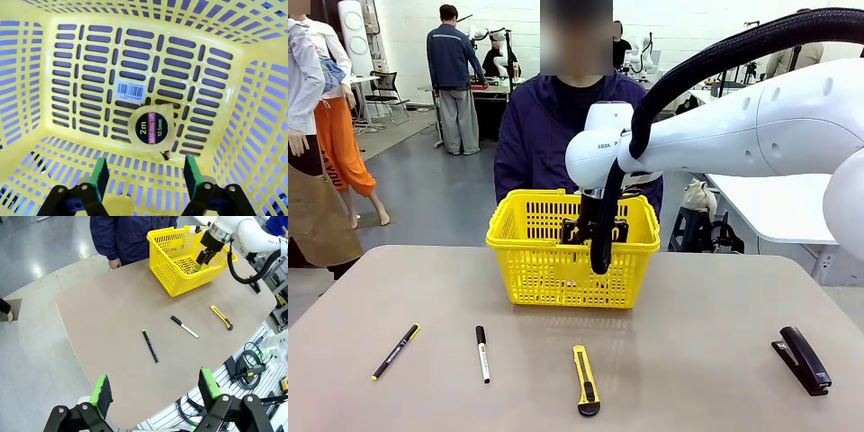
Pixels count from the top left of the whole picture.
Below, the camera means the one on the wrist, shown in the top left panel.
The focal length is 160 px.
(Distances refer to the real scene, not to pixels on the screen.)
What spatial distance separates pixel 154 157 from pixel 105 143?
0.08 metres

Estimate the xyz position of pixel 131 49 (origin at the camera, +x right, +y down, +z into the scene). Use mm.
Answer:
(-16, -80, 195)

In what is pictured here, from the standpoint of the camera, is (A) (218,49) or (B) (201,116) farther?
(B) (201,116)

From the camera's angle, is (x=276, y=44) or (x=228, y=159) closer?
(x=276, y=44)

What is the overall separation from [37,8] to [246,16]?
22.3cm

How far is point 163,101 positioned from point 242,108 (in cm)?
10.2

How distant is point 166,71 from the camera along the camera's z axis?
20.3 centimetres

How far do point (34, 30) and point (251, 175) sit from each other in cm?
31.5

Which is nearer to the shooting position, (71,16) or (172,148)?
(71,16)

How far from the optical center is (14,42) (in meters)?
0.14

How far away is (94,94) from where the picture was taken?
222 millimetres

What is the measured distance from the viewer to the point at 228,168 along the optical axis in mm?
180

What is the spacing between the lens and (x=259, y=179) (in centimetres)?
12.3

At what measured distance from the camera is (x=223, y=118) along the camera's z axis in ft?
0.69

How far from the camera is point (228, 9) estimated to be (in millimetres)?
93

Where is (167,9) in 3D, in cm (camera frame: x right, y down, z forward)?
(2.2, -9.6, 13.0)

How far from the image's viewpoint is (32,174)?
0.17 meters

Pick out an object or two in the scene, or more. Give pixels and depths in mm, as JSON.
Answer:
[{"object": "tape measure", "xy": [151, 127], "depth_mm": 205}]
